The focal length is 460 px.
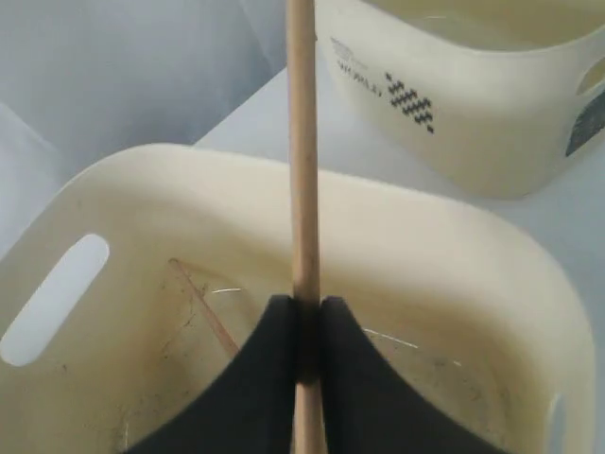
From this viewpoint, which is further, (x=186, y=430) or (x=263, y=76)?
(x=263, y=76)

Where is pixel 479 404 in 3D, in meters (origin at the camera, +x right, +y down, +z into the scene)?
(0.103, 0.115, 0.271)

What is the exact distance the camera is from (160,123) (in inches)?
19.12

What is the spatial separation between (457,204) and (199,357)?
0.725 ft

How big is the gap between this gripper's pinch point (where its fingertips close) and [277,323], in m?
0.023

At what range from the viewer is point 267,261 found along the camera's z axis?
305mm

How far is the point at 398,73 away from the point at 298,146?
0.216 m

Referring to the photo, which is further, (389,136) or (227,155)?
(389,136)

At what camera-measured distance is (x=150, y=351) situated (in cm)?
32.1

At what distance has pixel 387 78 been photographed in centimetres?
31.8

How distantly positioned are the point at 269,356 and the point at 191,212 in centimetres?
20.9

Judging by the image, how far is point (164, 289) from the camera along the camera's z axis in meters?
0.320

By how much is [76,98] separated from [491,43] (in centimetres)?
37.7

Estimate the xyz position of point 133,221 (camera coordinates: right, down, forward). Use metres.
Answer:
(-0.100, 0.009, 0.277)

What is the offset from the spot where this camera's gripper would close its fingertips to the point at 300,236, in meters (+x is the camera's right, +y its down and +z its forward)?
(-0.002, -0.025, -0.012)

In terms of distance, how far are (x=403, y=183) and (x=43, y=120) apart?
0.310m

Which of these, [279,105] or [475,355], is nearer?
[475,355]

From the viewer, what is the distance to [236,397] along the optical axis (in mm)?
73

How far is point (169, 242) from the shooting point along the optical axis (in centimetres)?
30.4

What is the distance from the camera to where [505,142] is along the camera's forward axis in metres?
0.283

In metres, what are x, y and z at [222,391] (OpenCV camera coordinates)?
(-0.013, 0.030, 0.076)

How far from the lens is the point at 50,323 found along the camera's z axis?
25.4 centimetres

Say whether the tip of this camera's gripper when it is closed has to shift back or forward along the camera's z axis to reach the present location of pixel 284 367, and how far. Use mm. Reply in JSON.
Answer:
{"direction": "back", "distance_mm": 36}

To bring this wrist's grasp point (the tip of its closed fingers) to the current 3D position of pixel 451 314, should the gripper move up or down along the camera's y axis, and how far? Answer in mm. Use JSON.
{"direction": "down", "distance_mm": 25}

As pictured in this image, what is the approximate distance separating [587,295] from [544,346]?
143 millimetres

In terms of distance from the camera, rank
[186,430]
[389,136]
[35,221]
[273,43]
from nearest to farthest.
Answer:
1. [186,430]
2. [35,221]
3. [389,136]
4. [273,43]

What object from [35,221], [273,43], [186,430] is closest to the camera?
[186,430]
